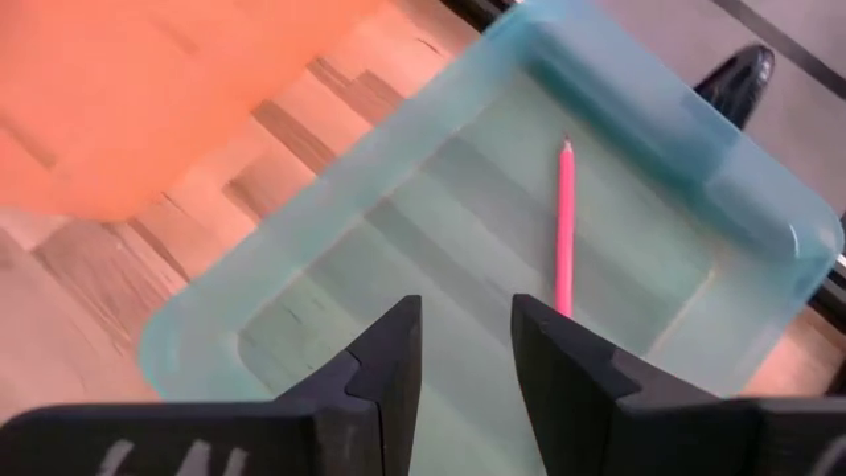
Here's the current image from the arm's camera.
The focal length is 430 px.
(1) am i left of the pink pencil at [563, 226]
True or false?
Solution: True.
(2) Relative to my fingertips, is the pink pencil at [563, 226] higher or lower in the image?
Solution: Higher.
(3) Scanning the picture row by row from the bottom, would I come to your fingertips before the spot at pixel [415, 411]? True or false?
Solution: False.
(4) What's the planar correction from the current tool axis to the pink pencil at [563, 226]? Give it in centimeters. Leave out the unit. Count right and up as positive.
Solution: [6.6, -2.6]
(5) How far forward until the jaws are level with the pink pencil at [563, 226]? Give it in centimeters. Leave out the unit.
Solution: 14.2
